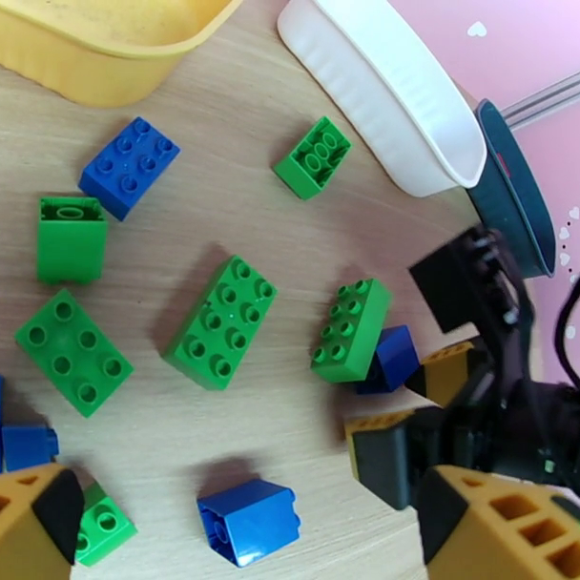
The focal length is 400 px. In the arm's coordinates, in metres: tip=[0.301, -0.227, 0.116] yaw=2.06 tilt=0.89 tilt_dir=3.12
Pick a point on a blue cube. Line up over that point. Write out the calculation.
Blue cube: pixel (249, 520)
Where the gripper would land: (134, 449)
Error right in the picture: about 0.047 m
Error up in the picture: about -0.034 m
Picture right, in the arm's axes = (cos(yaw), sin(yaw)) = (cos(2.06), sin(2.06)) = (-0.470, 0.883)
Picture up, in the arm's axes = (-sin(yaw), cos(yaw)) = (-0.883, -0.470)
Move = error right * picture right + error up * picture up = 0.047 * (-0.470, 0.883) + (-0.034) * (-0.883, -0.470) = (0.008, 0.057) m
Target = tip + move = (0.301, -0.227) + (0.008, 0.057) = (0.309, -0.170) m
Distance to move = sqrt(0.008^2 + 0.057^2) = 0.058 m
Lined up already (within 0.02 m)? 0.058 >= 0.02, so no
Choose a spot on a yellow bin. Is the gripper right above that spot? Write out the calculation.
Yellow bin: pixel (82, 56)
Where the gripper would land: (134, 449)
Error right in the picture: about -0.060 m
Error up in the picture: about 0.172 m
Picture right, in the arm's axes = (cos(yaw), sin(yaw)) = (cos(2.06), sin(2.06)) = (-0.470, 0.883)
Picture up, in the arm's axes = (-sin(yaw), cos(yaw)) = (-0.883, -0.470)
Move = error right * picture right + error up * picture up = -0.060 * (-0.470, 0.883) + 0.172 * (-0.883, -0.470) = (-0.124, -0.134) m
Target = tip + move = (0.301, -0.227) + (-0.124, -0.134) = (0.177, -0.361) m
Distance to move = sqrt((-0.124)^2 + (-0.134)^2) = 0.183 m
Lined up (within 0.02 m)? 0.183 >= 0.02, so no
